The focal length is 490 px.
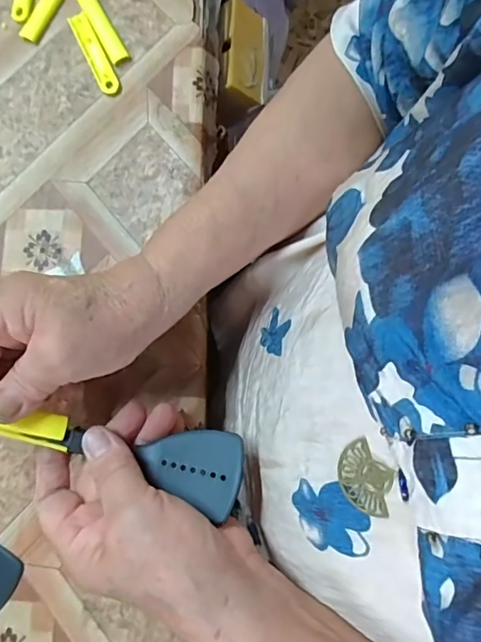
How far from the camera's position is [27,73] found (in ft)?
1.213

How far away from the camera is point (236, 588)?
240 millimetres

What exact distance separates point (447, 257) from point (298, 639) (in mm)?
190

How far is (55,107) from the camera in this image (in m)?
0.365

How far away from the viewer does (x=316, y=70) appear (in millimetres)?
296

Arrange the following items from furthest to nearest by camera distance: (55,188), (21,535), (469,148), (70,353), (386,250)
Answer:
(55,188), (21,535), (70,353), (386,250), (469,148)

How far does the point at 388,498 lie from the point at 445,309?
0.112 metres

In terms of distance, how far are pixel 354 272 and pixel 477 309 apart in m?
0.051

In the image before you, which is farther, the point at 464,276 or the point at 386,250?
the point at 386,250

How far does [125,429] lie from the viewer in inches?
11.61

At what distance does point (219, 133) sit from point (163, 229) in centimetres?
13.7

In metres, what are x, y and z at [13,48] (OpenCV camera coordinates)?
(-0.180, -0.215, 0.374)

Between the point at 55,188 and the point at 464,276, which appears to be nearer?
the point at 464,276

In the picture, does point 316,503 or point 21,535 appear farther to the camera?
point 21,535

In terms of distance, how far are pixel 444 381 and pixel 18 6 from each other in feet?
1.366

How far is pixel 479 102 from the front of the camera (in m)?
0.173

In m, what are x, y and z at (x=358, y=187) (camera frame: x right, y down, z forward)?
(0.054, -0.061, 0.223)

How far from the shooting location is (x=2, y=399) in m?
0.265

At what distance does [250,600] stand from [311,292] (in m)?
0.161

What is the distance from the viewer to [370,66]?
0.276 metres

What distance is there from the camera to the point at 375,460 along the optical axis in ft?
0.794

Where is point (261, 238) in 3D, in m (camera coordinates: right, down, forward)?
(0.013, -0.050, 0.296)

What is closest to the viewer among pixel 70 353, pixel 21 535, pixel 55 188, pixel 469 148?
pixel 469 148
